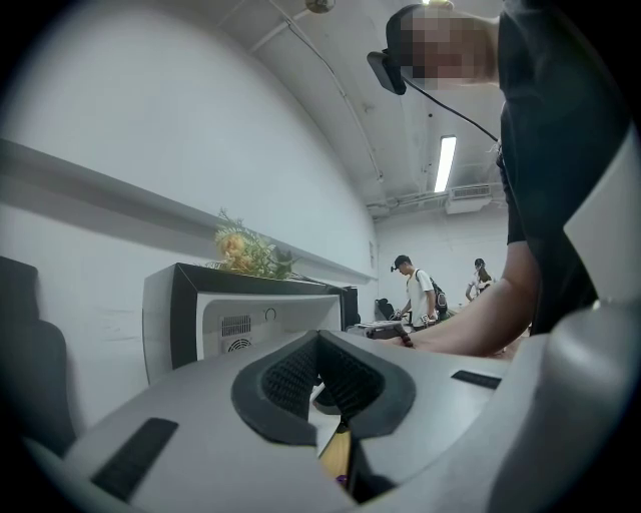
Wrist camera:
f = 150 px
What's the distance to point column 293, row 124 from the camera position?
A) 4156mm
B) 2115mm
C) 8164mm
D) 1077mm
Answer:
D) 1077mm
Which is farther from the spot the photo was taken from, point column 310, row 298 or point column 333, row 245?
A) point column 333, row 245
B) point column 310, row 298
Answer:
A) point column 333, row 245
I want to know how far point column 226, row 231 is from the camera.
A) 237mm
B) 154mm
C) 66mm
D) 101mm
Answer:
A) 237mm
